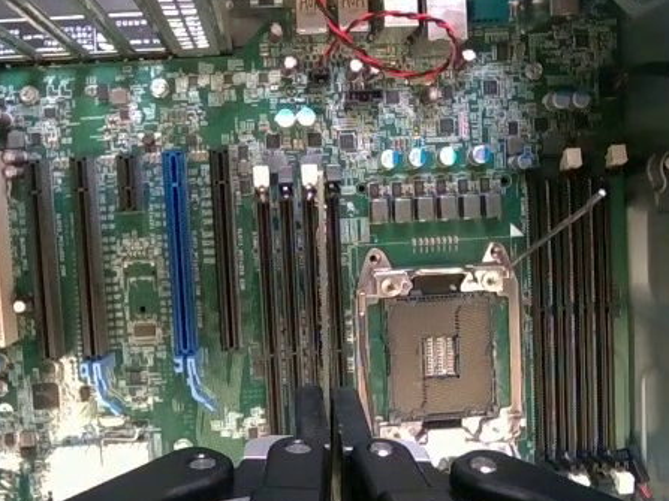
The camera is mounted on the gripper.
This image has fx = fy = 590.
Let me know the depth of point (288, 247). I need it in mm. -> 268 millimetres
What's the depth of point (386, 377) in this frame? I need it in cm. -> 27.9 centimetres
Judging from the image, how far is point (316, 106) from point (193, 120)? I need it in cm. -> 5.6 centimetres
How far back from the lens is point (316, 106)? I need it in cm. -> 26.9 centimetres
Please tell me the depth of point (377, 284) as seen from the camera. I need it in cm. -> 27.2 centimetres
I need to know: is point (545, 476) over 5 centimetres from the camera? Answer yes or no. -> Yes
